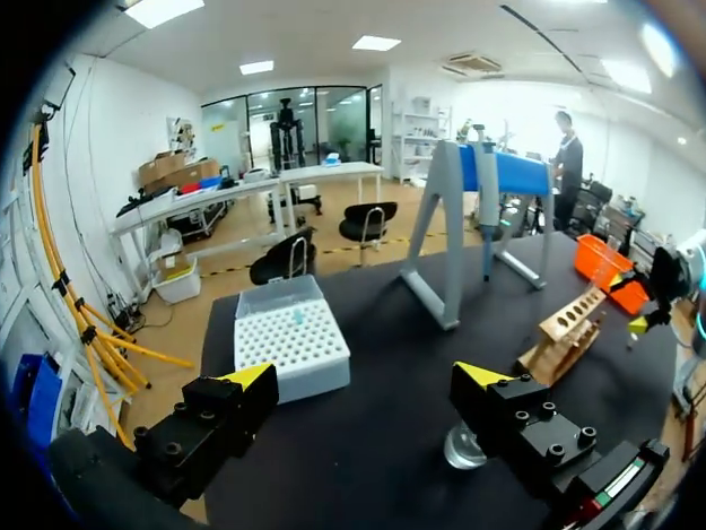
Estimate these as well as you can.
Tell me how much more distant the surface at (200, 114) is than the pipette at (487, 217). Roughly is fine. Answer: 356 cm
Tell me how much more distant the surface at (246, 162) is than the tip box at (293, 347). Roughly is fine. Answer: 466 cm
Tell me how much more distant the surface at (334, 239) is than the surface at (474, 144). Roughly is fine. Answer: 216 cm
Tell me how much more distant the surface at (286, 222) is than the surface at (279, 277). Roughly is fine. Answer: 185 cm
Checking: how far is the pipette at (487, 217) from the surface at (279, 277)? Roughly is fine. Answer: 106 cm
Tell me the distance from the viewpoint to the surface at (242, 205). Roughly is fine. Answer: 375 cm
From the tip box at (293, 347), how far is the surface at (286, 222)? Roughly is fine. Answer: 296 cm
